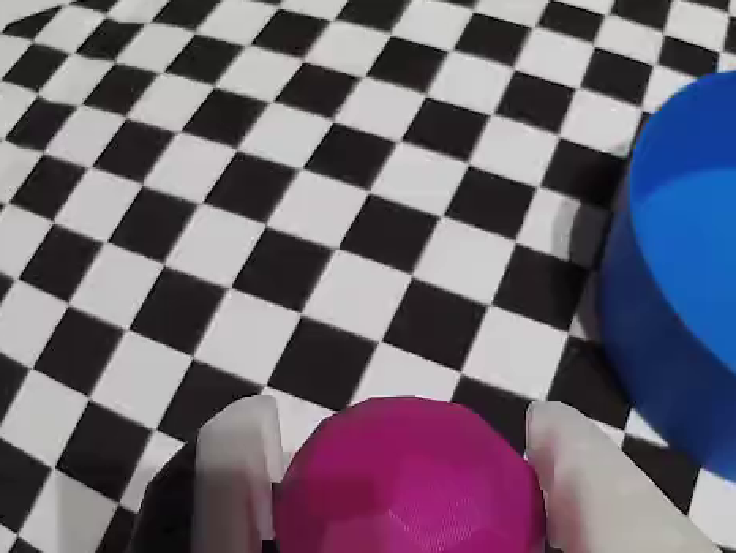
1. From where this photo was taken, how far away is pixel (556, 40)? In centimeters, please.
25.8 cm
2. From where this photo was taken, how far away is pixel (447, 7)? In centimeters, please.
26.9 cm
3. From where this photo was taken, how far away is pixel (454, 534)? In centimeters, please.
9.8 cm
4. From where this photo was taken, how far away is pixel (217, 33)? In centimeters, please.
26.8 cm
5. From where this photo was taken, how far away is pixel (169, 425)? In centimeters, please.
19.6 cm
